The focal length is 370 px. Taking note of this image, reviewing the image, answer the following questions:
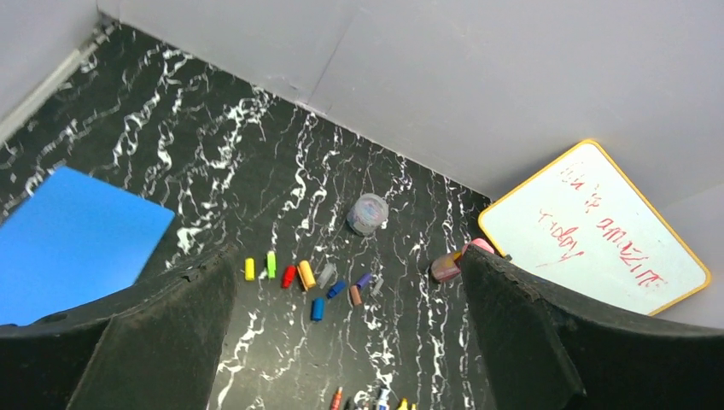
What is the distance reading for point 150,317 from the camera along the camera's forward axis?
0.08 m

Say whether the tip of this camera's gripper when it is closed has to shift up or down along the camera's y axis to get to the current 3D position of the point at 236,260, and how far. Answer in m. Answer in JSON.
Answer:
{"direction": "down", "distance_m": 0.060}

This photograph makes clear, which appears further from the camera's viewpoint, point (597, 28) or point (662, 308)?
point (662, 308)

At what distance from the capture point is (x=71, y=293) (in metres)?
0.43

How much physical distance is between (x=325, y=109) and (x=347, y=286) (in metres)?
0.36

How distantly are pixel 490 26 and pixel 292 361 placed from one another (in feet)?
1.94

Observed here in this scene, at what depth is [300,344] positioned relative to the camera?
53.4 cm

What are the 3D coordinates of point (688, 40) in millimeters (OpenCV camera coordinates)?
(507, -255, 556)

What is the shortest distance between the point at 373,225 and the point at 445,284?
0.628 feet

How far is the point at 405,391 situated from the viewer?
571 millimetres

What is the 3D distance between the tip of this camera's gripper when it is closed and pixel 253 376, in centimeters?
41.8

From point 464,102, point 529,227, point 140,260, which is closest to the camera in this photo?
point 140,260

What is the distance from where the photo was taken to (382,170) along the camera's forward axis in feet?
2.52

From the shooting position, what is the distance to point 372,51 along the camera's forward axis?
2.109 feet

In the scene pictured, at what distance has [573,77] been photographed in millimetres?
627

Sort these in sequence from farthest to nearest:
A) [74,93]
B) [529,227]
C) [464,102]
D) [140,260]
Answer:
[529,227] > [464,102] > [74,93] > [140,260]

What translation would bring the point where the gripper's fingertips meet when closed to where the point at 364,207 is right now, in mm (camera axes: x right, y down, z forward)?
(17, -19, 491)

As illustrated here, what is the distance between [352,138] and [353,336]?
39.9 cm

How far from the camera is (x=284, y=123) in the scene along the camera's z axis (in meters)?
0.71

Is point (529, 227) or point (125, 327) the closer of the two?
point (125, 327)

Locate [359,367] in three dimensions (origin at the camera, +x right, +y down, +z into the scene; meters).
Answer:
(0.005, 0.241, 0.557)

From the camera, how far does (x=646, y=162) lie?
0.74m

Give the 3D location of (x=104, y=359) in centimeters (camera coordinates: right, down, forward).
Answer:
(-4.8, 2.9, 6.9)

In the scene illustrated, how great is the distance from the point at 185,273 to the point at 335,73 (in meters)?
0.64

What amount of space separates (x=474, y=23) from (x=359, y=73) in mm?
212

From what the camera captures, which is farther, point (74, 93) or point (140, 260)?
point (74, 93)

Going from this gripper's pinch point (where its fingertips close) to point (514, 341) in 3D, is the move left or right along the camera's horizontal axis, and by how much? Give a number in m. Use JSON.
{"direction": "right", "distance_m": 0.046}
